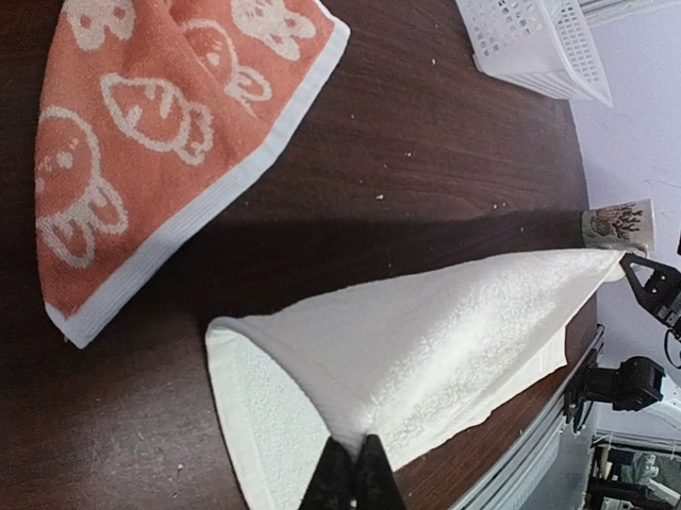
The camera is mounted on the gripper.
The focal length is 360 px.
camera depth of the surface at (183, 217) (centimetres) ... 14.7
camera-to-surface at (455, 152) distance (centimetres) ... 29.1
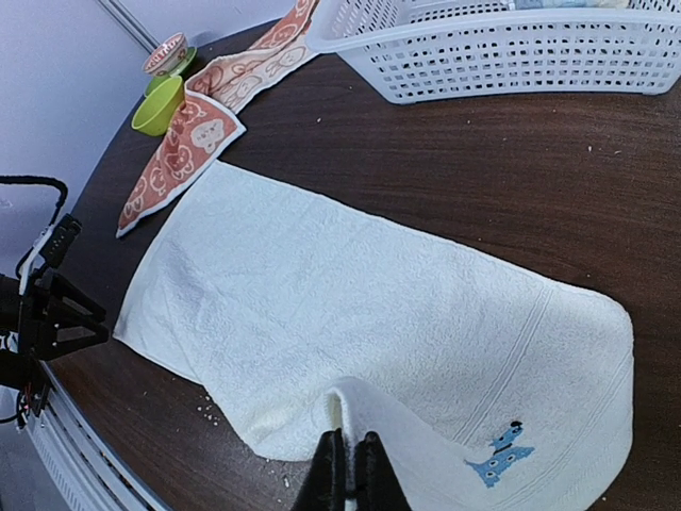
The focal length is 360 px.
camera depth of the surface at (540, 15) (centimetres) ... 16.9
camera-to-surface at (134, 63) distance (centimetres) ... 71.6
